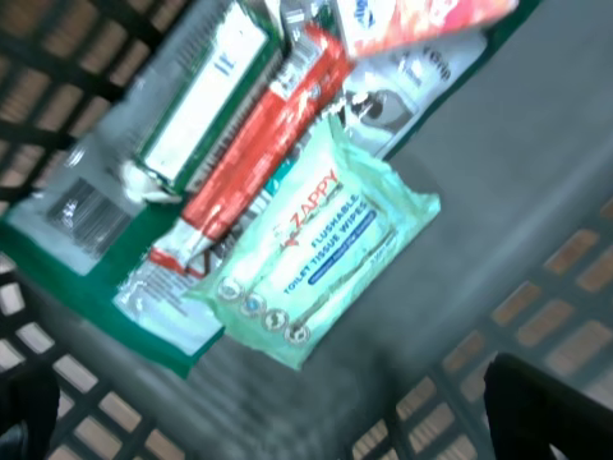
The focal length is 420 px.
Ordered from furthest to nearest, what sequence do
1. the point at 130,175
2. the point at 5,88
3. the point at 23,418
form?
1. the point at 130,175
2. the point at 5,88
3. the point at 23,418

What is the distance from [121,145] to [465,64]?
181mm

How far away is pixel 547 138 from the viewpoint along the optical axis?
227mm

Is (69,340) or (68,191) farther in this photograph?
(69,340)

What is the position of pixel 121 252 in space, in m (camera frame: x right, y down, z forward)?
(-0.103, 0.012, 0.223)

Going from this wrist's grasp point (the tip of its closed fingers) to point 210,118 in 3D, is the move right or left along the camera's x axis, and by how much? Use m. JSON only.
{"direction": "left", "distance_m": 0.038}

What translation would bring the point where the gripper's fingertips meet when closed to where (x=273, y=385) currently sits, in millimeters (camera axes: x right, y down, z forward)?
(-12, 63, 164)

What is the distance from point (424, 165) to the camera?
231 millimetres

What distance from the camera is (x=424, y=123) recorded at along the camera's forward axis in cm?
22.7

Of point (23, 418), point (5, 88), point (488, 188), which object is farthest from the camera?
point (488, 188)

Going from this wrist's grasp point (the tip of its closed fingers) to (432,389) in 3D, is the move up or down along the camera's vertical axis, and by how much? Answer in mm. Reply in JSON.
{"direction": "down", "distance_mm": 51}

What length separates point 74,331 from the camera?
24.6 cm

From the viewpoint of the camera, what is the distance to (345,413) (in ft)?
0.839

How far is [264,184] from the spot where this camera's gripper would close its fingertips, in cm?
14.0

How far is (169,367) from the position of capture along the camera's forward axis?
0.246 m

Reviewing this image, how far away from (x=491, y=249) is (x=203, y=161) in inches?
6.37

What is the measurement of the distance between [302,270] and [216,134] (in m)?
0.081

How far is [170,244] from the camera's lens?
0.735ft

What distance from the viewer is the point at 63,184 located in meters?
0.207

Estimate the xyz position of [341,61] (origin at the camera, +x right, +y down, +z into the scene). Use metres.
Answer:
(0.017, -0.084, 0.208)

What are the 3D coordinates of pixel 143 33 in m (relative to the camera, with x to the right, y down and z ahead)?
(-0.080, -0.096, 0.197)

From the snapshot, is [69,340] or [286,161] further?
[69,340]

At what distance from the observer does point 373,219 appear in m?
0.213

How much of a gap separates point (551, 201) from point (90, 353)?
0.281 meters

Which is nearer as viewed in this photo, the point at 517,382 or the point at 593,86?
the point at 517,382

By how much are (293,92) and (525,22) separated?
0.406 ft

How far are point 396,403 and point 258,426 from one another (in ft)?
0.291
